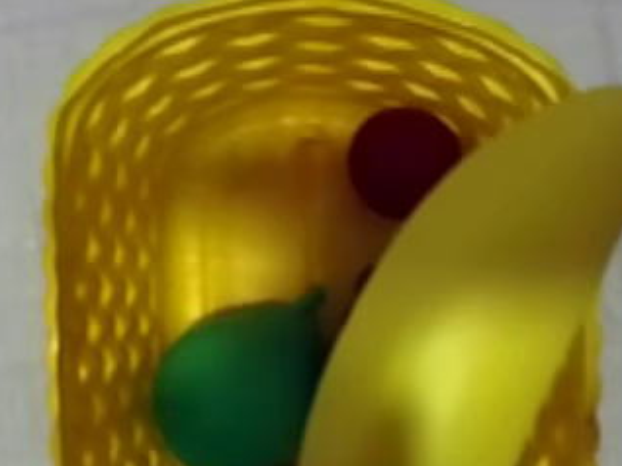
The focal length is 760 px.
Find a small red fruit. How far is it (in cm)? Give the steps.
Pixel: (399, 155)
Edge pixels: (359, 197), (433, 116)
Apparent span = sqrt((433 - 359)^2 + (197 - 116)^2) = 110 px
True span: about 4.6 cm
Distance from the camera = focal length * true span / apparent span = 760 * 4.6 / 110 = 31.8 cm
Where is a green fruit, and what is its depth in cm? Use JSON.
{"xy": [233, 388], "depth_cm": 26.4}
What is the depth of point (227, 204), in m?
0.318
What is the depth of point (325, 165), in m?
0.324
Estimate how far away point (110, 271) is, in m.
0.254
